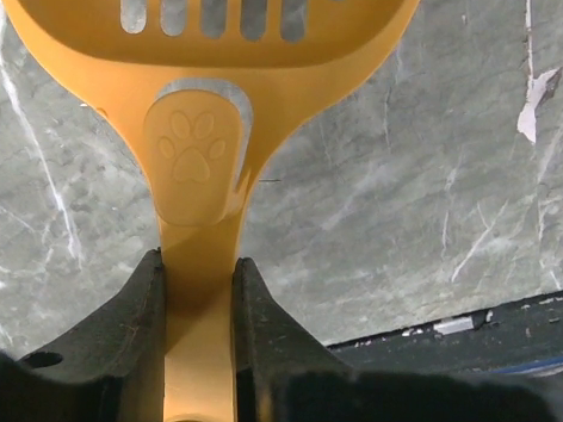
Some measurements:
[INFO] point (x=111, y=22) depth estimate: 0.134 m
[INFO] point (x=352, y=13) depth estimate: 0.136 m
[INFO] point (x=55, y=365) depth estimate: 0.069 m
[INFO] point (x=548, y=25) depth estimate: 0.175 m
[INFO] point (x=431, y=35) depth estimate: 0.173 m
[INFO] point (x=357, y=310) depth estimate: 0.274 m
